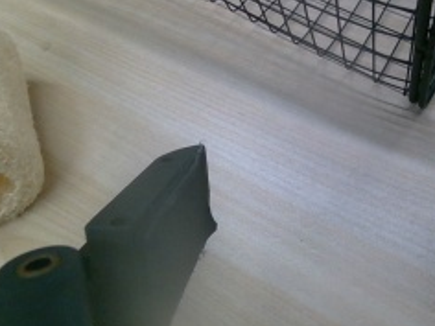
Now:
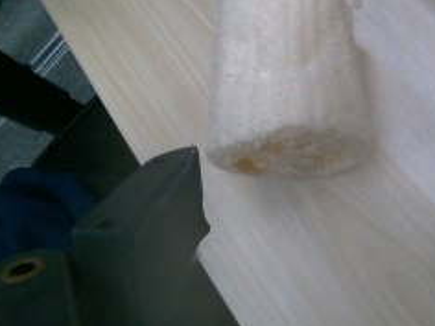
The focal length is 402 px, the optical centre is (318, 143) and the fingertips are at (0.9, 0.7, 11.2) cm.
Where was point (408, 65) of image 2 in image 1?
[94, 82]
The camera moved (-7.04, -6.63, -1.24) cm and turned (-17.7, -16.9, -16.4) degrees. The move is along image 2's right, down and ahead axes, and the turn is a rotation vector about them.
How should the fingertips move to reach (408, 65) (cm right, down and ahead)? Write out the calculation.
Same point in image 1: (94, 82)
Lens distortion: small
With the camera's turn undone = (94, 82) rotated by (17.7, 16.9, 16.4) degrees = (257, -88)
Shift in y = -88 - 65 = -153 px
Pixels from centre = -88 - 143 = -231 px
Depth = (focal length * move down - pixels from centre * move ahead) / shift = (402 * (-6.63) - (-231) * (-1.24)) / (-153) = (-2665.26 - 286.44) / (-153) = -2951.7 / (-153) = 19.3 cm
Right of the camera = (x - centre x) * depth / focal length = (408 - 318) * 19.3 / 402 = 4.3 cm
Down from the camera = (y - centre y) * depth / focal length = (65 - 143) * 19.3 / 402 = -3.7 cm
Offset = (right, down, depth) - fingertips = (4.3, -3.7, 19.3) - (0.9, 0.7, 11.2) = (3.4, -4.4, 8.1) cm
Between the fingers? no
